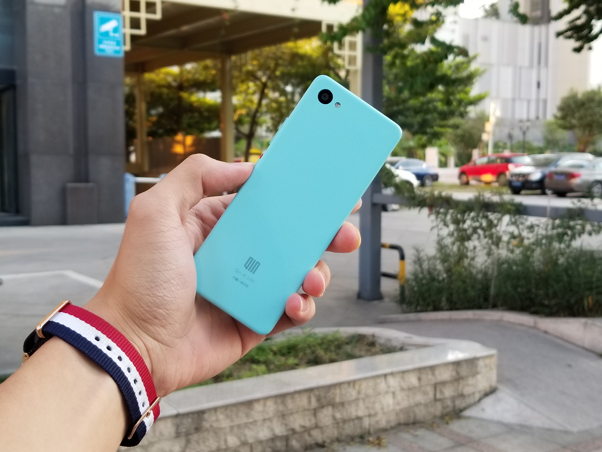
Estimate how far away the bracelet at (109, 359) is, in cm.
22.2
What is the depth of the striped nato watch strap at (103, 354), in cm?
22.2
